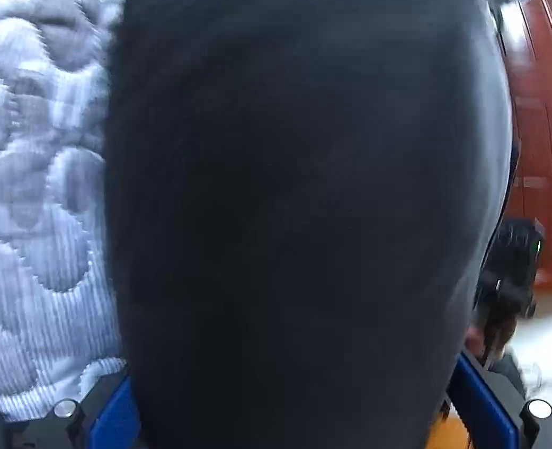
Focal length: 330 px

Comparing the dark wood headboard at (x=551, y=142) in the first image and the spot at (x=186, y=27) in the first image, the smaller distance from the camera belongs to the spot at (x=186, y=27) in the first image.
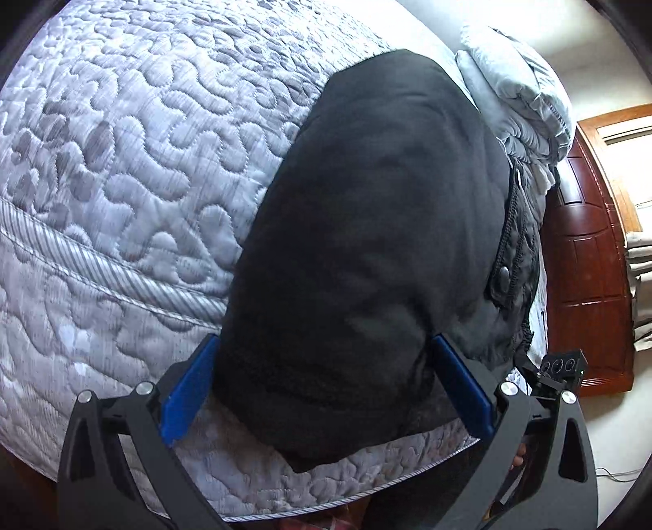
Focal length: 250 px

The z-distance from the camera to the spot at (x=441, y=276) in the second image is 10.8cm.
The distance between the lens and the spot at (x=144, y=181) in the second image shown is 9.7cm.
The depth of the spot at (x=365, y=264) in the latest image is 9.4cm.
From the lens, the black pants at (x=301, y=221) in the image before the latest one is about 7.2cm away.
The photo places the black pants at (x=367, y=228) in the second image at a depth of 9.4cm.
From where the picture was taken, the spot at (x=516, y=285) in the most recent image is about 18.0cm away.
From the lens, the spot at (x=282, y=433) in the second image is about 9.5cm away.
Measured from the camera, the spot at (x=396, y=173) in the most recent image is 9.6cm away.
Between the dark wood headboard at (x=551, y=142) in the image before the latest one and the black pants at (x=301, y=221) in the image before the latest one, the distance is 145.9cm.
